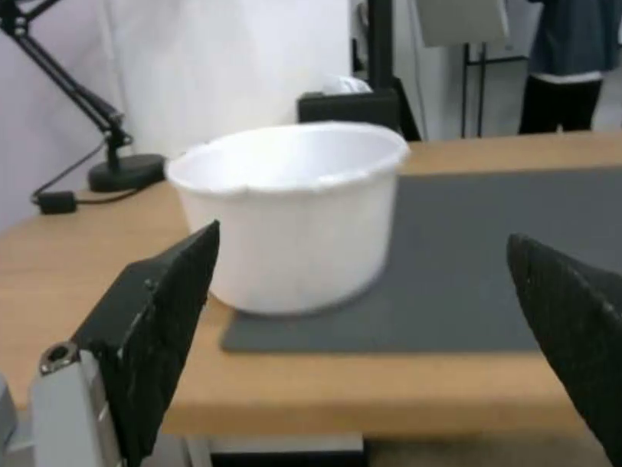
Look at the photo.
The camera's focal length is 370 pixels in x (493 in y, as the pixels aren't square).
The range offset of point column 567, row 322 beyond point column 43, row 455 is 2.9 centimeters.
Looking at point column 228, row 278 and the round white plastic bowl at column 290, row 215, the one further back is point column 228, row 278.
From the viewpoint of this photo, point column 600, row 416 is 8.2 centimeters away.
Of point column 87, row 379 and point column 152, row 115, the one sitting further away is point column 152, row 115.
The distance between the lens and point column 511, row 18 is 251.7 centimeters.
